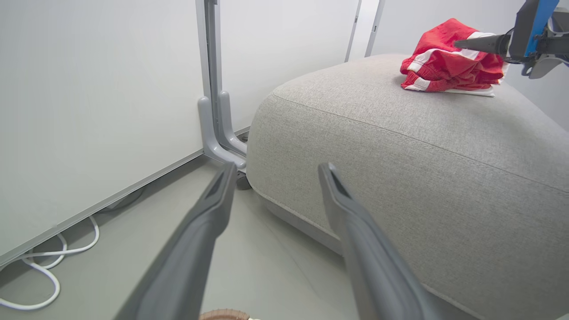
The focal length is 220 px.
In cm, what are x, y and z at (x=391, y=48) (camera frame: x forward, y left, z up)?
(123.4, -61.6, 60.6)

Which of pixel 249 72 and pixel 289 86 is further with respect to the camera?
pixel 249 72

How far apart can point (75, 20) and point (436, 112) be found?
58.7 cm

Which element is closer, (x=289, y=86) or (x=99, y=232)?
(x=289, y=86)

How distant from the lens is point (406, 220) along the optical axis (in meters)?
0.308

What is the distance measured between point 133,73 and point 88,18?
4.44 inches

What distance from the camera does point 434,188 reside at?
276 millimetres

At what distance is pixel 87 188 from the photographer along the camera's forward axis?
43.5 centimetres

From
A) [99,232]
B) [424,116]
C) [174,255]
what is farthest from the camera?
[99,232]

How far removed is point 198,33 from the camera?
0.527 metres

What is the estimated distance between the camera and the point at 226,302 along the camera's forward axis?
0.402 meters

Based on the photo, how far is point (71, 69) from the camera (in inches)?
13.69

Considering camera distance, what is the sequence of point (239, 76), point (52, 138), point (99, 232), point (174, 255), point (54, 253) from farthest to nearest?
point (239, 76) → point (99, 232) → point (54, 253) → point (52, 138) → point (174, 255)

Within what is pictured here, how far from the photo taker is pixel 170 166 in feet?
1.967

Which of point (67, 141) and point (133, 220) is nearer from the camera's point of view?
point (67, 141)

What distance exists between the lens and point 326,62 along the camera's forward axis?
1.219 metres

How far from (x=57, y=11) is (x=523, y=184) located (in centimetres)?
67.9

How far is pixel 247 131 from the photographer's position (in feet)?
2.828

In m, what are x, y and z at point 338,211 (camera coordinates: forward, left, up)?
(0.073, -0.018, -0.019)

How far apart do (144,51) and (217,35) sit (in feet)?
0.675

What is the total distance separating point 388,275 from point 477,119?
1.199ft

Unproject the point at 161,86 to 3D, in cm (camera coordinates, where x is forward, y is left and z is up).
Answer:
(49.6, 28.7, 15.7)

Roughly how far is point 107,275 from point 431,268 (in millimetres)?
586
